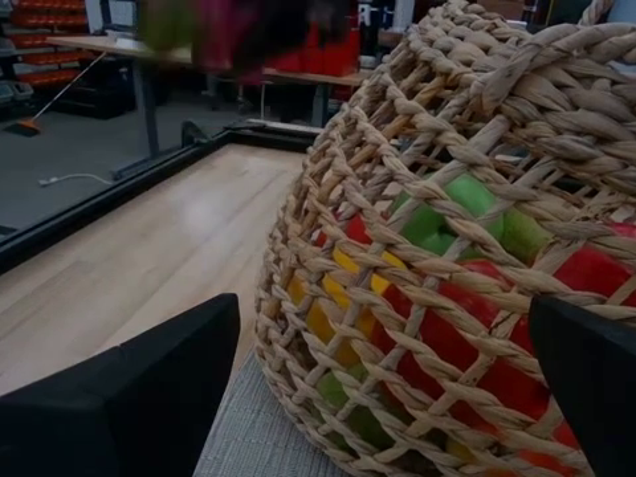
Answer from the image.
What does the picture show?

A woven basket holding red, green and yellow items stands between two gripper fingers, with a wooden surface and a cluttered workspace behind it.

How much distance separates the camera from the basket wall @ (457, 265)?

About 13.0 cm

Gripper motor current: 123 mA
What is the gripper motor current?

123 mA

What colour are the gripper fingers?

Black

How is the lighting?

Rather dim

